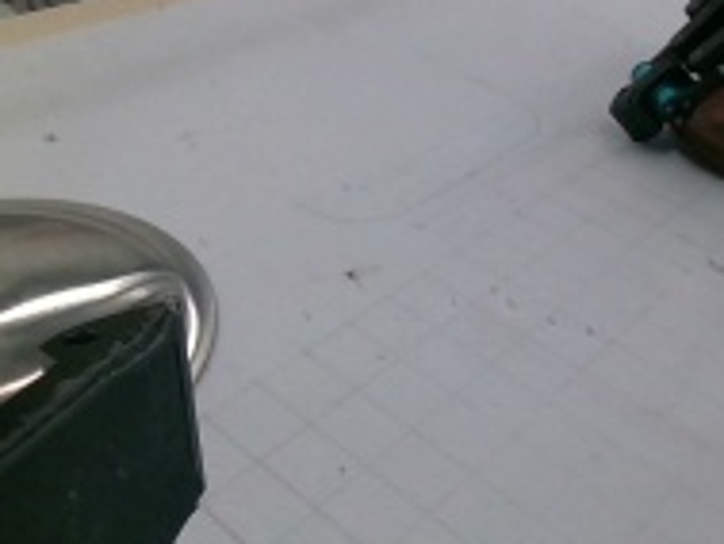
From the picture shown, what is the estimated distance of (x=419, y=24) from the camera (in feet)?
1.639

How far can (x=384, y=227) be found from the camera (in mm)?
336

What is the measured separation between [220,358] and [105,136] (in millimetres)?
151

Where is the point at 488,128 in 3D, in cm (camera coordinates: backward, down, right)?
(-40.5, -7.0, 6.2)

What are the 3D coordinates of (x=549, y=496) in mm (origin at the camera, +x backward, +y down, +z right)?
(-235, 65, 54)

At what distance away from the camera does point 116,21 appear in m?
0.480

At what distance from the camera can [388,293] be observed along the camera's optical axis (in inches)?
11.99

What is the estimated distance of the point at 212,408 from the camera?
0.261 meters

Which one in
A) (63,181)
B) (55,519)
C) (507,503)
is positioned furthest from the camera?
(63,181)

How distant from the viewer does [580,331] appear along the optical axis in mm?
290

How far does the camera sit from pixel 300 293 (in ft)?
0.997

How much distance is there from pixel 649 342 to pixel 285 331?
0.127m

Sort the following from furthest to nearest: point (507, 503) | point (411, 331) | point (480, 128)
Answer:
point (480, 128), point (411, 331), point (507, 503)

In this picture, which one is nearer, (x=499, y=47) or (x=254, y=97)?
(x=254, y=97)

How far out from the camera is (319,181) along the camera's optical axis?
0.361 m

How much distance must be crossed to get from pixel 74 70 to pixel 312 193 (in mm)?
154

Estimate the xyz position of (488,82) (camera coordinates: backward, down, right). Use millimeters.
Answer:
(-443, -101, 68)

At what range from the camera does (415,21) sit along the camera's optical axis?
1.659 ft

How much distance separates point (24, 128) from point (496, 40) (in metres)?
0.256

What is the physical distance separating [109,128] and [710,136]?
0.898 ft

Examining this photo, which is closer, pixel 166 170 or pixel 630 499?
pixel 630 499

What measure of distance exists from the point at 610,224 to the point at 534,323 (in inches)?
3.06

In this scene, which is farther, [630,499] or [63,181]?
[63,181]
